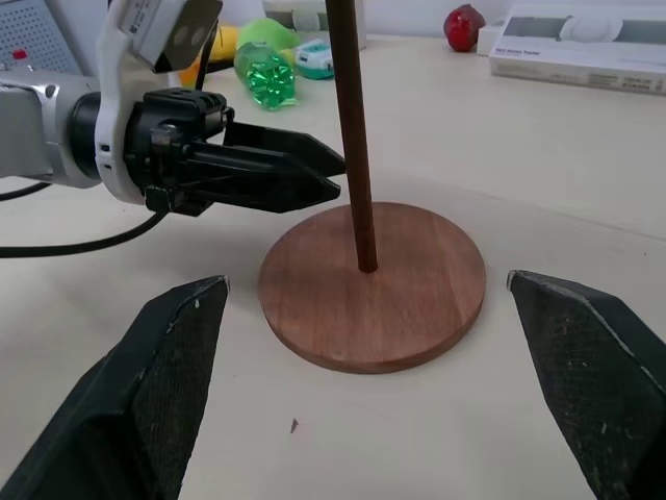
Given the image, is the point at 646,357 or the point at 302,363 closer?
the point at 646,357

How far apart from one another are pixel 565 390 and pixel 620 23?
0.524 meters

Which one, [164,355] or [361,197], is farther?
[361,197]

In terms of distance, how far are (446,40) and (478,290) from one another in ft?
1.741

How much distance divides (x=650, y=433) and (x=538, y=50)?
0.522 metres

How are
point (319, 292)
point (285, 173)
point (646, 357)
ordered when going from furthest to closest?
point (319, 292), point (285, 173), point (646, 357)

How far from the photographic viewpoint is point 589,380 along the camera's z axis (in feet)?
0.234

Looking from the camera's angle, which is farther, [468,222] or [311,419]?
[468,222]

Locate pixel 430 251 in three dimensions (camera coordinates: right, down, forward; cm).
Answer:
(6.5, 0.1, 26.2)

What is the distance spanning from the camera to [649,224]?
27.1 cm

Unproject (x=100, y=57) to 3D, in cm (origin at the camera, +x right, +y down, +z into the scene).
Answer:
(-10.3, -8.7, 18.4)

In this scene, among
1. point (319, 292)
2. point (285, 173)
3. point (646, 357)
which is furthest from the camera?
point (319, 292)

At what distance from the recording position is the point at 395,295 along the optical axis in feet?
0.783

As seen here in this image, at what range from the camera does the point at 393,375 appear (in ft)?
0.693

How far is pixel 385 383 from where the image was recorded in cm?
20.8

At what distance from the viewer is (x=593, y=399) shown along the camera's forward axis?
2.76 inches

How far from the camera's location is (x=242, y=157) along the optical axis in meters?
0.188

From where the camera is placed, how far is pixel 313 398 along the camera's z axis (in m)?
0.207

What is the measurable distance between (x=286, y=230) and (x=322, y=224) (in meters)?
0.032

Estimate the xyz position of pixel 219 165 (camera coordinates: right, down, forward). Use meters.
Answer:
(-0.050, -0.039, 0.188)

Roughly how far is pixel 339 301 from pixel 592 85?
410mm

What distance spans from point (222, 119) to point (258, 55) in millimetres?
312

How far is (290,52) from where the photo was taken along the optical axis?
56.8 centimetres
